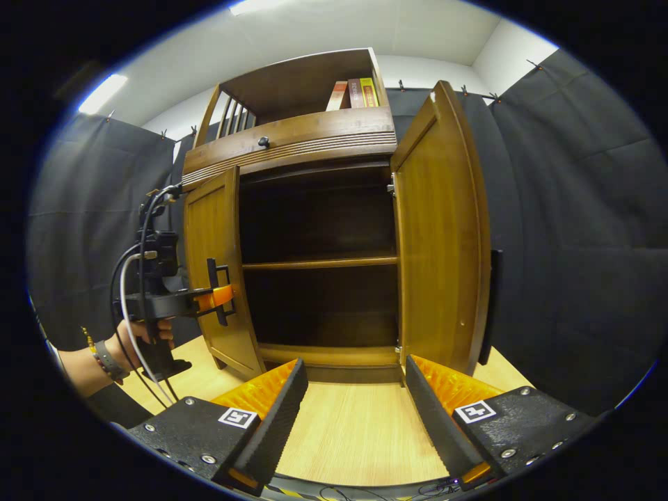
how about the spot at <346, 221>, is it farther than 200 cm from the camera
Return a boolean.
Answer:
False
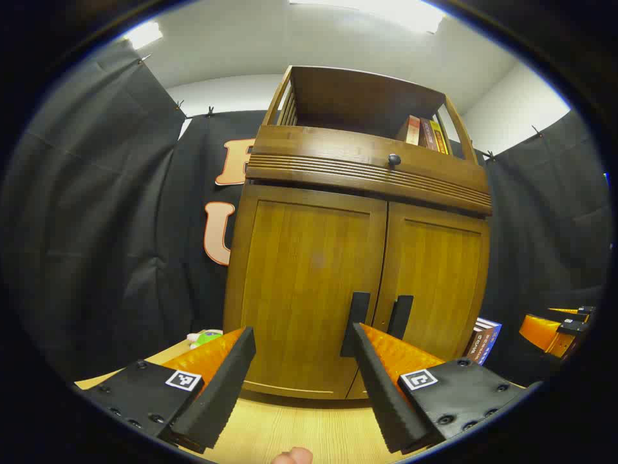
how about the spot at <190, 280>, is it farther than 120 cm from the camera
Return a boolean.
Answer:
False
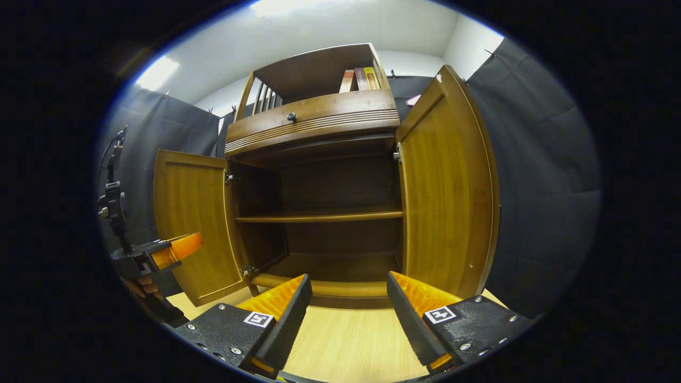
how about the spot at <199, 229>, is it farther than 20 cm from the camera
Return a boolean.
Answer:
True
